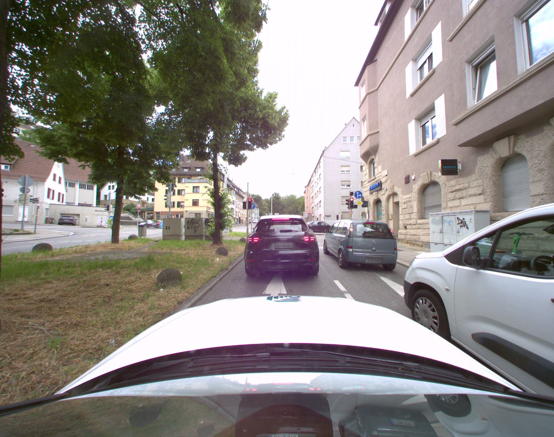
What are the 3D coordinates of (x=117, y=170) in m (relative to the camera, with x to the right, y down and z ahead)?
(-7.23, -2.03, 9.16)

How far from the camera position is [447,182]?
28.5 ft

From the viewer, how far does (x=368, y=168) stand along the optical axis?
55.6ft

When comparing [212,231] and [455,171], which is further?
[212,231]

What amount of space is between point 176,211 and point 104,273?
50788 mm

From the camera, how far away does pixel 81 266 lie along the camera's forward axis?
198 inches

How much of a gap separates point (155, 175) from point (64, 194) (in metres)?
44.2

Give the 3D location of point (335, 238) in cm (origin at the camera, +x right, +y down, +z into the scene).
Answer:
(196, 73, 737)

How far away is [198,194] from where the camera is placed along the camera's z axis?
47.2 m

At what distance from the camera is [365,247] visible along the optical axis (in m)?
6.19

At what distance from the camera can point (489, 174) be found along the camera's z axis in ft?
22.7

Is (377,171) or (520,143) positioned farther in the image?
(377,171)

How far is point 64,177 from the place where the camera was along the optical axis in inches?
1478

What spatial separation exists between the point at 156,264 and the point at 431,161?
11707mm

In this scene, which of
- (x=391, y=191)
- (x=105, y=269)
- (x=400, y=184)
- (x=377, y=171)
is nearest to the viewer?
(x=105, y=269)

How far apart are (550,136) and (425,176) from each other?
4.62 metres

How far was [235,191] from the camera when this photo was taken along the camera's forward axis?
7056cm

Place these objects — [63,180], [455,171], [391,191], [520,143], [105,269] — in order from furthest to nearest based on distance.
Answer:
1. [63,180]
2. [391,191]
3. [455,171]
4. [520,143]
5. [105,269]

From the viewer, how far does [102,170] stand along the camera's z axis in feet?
29.6

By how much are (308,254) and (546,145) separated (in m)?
6.80

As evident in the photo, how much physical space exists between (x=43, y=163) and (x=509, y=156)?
171 feet

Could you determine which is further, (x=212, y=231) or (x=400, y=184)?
(x=400, y=184)

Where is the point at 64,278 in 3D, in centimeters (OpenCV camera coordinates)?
(-424, 119, 406)
